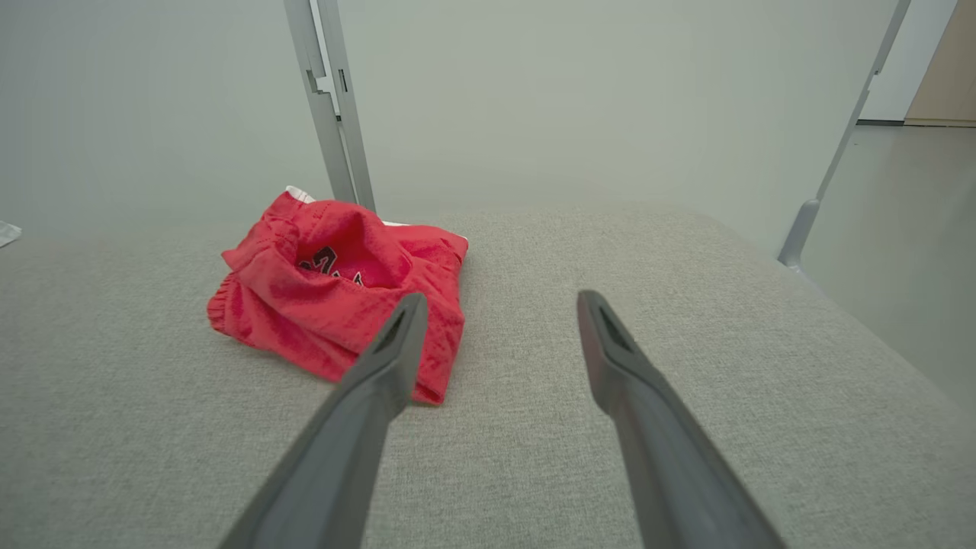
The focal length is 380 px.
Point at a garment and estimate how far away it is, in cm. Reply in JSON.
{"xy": [326, 265], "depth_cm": 23.3}
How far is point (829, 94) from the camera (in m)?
0.683
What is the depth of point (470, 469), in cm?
18.9
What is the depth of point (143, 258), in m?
0.359
